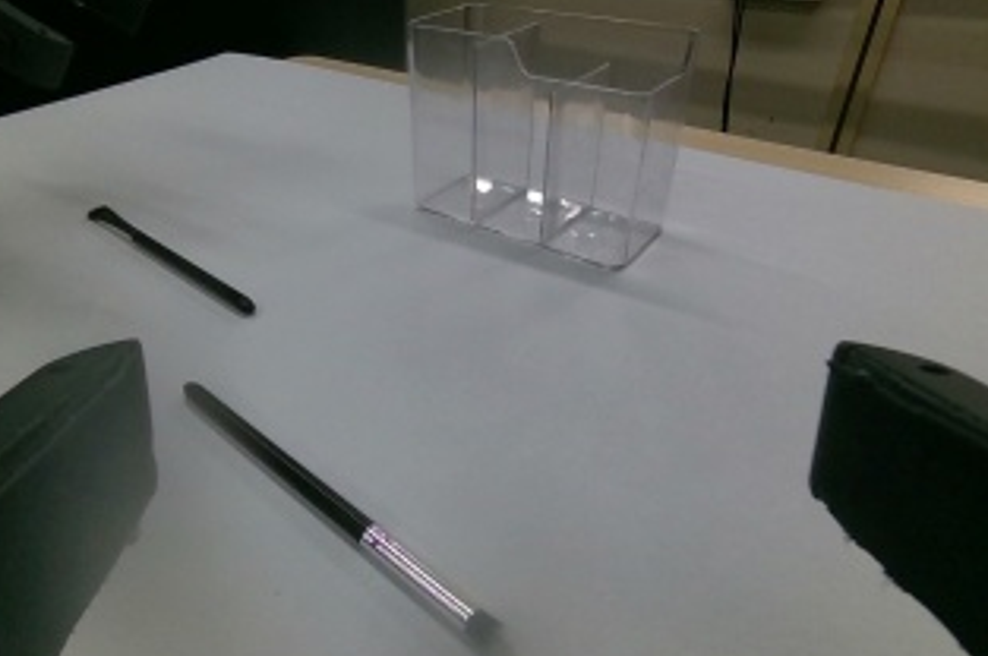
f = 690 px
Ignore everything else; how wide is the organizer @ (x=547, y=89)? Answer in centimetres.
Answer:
Looks like 13.0 centimetres.
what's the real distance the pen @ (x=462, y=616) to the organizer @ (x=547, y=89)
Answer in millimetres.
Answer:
Looks like 222 millimetres.
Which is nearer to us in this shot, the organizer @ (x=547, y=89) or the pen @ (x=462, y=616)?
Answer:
The pen.
